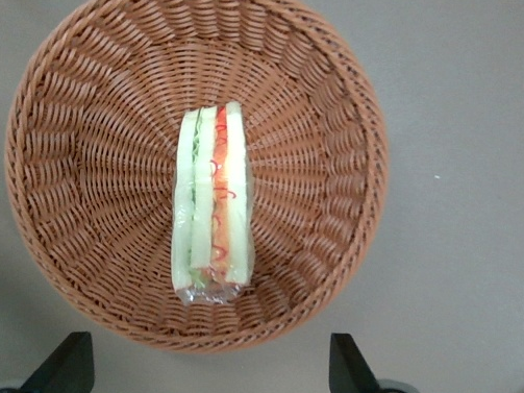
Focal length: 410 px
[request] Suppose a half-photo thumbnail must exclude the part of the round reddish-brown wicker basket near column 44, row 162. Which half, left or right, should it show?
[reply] right
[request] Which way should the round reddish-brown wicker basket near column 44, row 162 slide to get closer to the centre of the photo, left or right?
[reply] right
